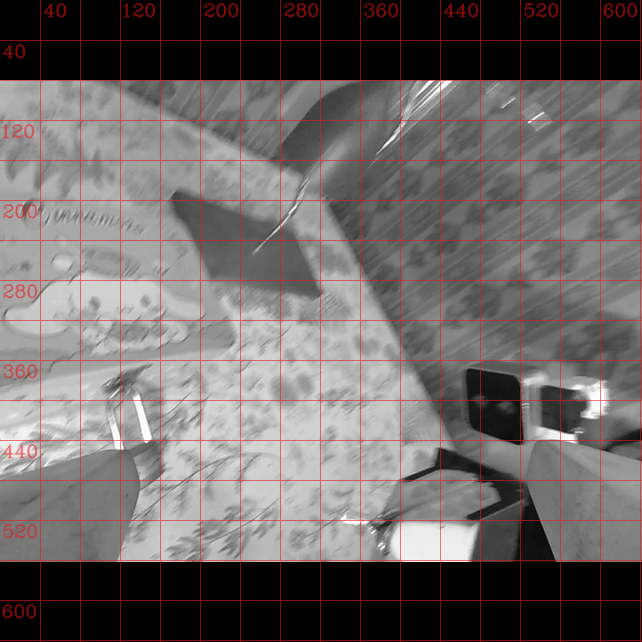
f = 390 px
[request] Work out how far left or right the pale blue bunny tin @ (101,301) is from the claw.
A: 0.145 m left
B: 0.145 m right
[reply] A
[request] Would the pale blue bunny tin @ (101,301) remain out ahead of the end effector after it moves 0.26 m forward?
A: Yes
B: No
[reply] B
